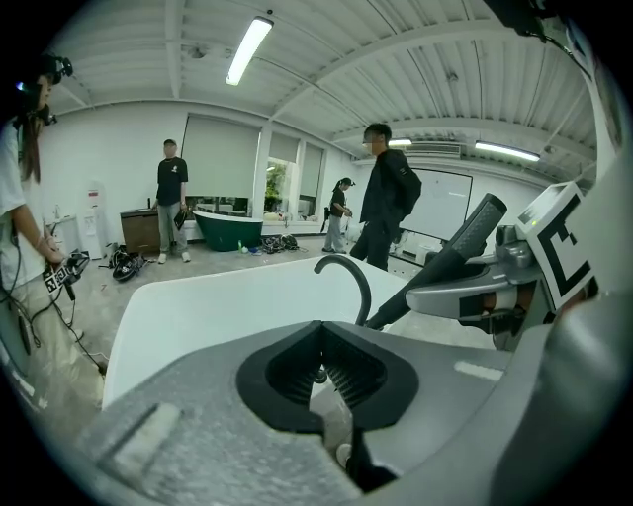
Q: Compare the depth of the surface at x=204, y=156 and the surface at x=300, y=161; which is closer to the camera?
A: the surface at x=204, y=156
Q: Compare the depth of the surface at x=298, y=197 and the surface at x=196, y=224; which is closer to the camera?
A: the surface at x=196, y=224
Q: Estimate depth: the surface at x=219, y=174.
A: 247 centimeters
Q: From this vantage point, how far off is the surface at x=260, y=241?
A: 282 centimeters
